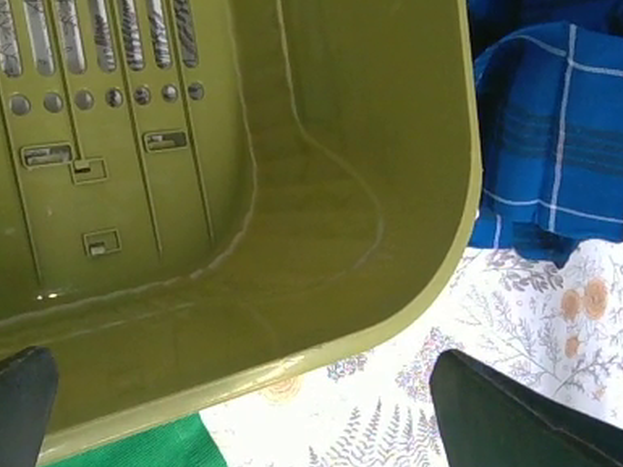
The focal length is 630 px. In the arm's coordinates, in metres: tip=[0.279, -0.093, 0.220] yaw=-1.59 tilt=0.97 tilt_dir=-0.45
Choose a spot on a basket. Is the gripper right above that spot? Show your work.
Basket: at (350, 204)
Where the gripper would land: (45, 305)
Error right in the picture ≈ 0.125 m
Error up in the picture ≈ 0.049 m
Picture right, in the arm's axes = (cos(yaw), sin(yaw)) = (cos(-1.59), sin(-1.59)) = (-0.019, -1.000)
Picture up, in the arm's axes = (-sin(yaw), cos(yaw)) = (1.000, -0.019)
Move = error right × picture right + error up × picture up = 0.125 × (-0.019, -1.000) + 0.049 × (1.000, -0.019) = (0.047, -0.126) m
Goal = tip + move = (0.279, -0.093) + (0.047, -0.126) = (0.326, -0.219) m
Distance to move = √(0.047² + (-0.126)²) = 0.134 m
Lined up (within 0.02 m)? 0.134 ≥ 0.02, so no
